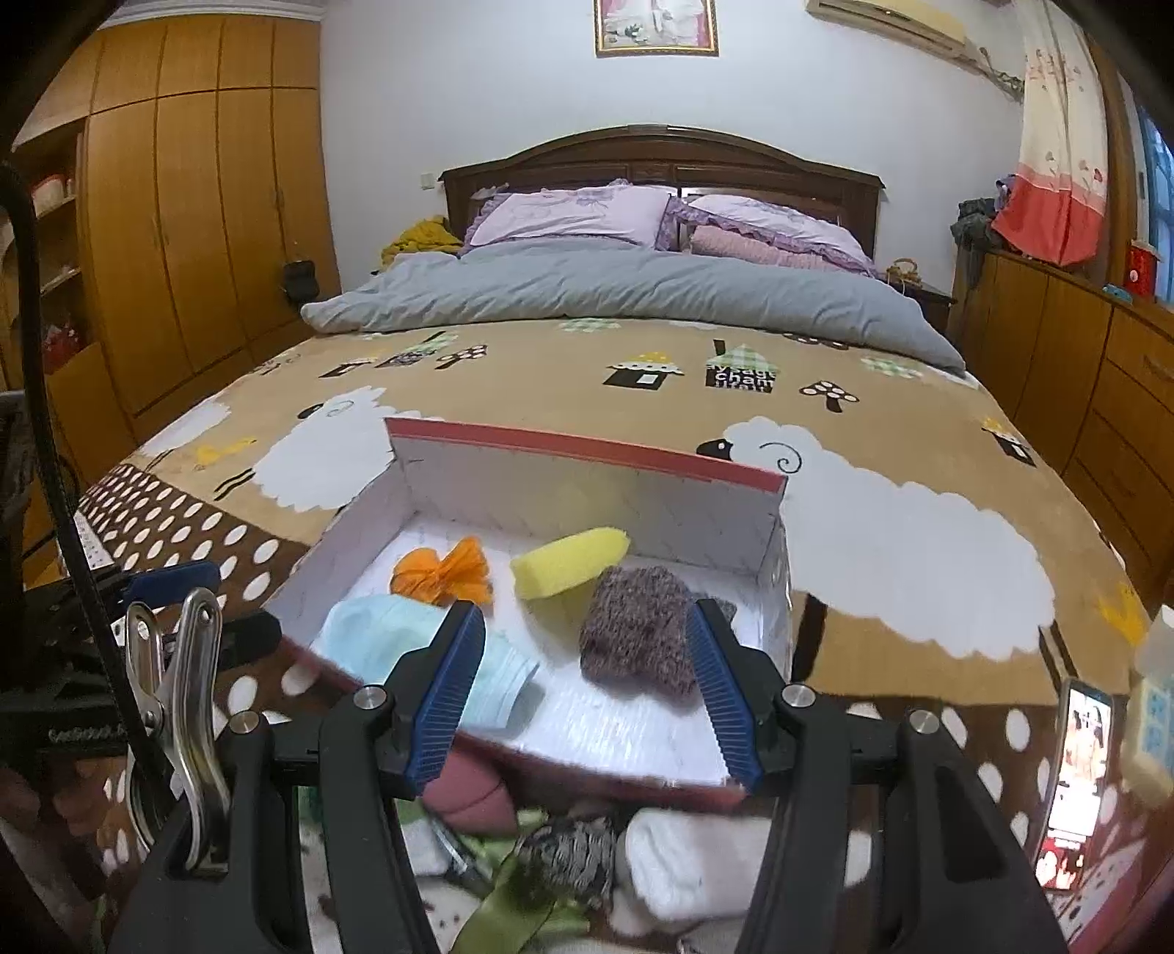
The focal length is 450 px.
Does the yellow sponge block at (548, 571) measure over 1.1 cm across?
yes

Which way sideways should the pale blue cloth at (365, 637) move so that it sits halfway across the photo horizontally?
right

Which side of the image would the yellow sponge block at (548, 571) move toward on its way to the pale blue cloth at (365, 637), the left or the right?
left

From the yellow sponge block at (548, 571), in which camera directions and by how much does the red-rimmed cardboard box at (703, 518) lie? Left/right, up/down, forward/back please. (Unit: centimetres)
right by 9.0 cm, up by 2.4 cm, forward by 4.2 cm

